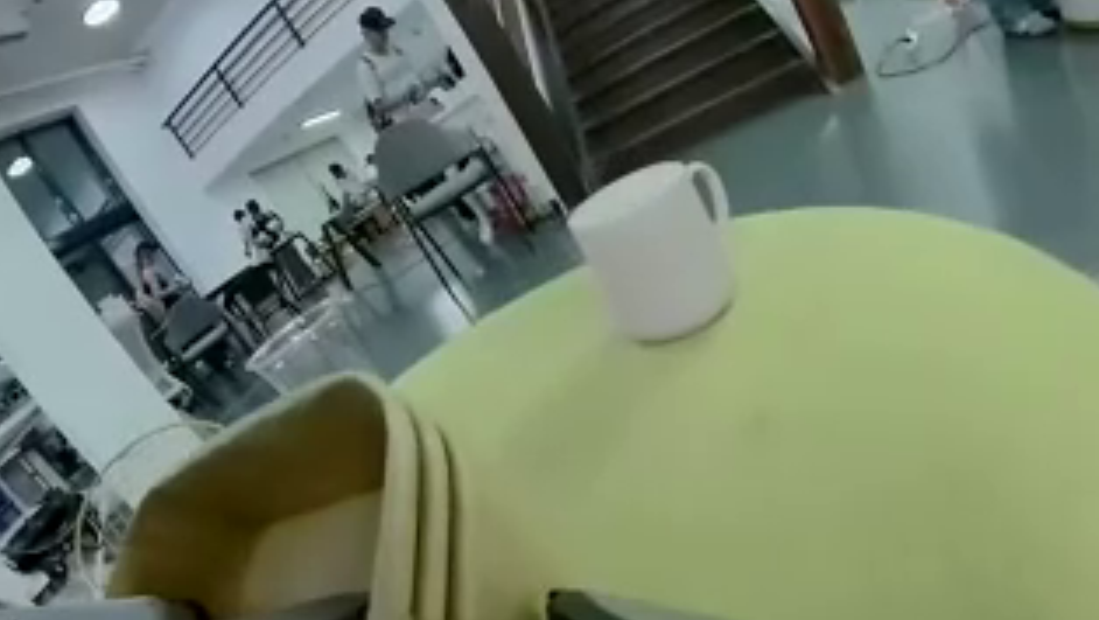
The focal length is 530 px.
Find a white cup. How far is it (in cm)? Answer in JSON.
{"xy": [649, 236], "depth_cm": 29.6}
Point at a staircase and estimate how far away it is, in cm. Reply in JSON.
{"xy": [673, 50], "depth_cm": 250.4}
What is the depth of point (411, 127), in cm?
200.2
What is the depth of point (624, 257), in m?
0.31
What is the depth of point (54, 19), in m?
4.70
